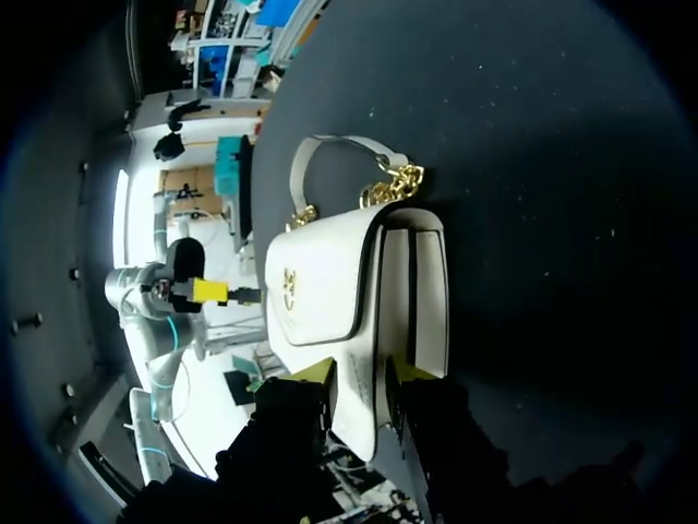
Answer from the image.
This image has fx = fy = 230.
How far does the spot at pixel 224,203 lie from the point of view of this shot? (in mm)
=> 1715 mm
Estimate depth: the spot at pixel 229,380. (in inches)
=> 101.0 in
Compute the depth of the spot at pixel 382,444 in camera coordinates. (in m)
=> 0.191 m
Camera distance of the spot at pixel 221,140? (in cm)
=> 112.2 cm
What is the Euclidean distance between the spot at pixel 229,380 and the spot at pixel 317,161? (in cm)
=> 334.6 cm
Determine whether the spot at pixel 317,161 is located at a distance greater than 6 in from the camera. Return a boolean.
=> true
